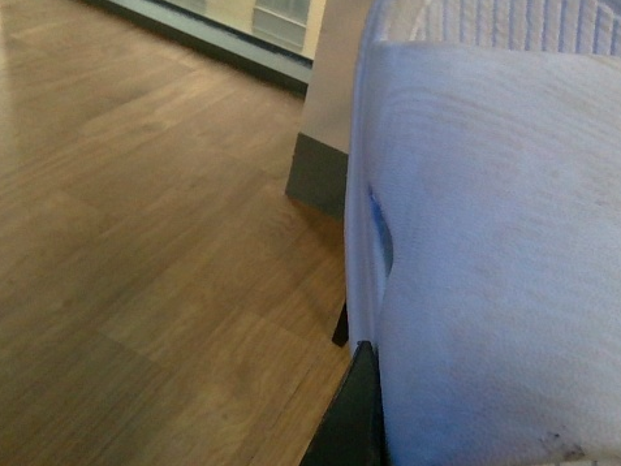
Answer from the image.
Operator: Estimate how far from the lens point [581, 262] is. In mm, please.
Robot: 68
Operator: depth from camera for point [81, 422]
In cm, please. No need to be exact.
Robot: 57
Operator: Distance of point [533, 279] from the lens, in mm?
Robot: 67
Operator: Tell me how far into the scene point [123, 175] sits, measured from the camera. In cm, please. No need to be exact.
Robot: 91
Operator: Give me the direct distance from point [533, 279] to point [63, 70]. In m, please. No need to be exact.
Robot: 1.26
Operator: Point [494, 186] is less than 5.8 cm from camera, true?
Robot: No
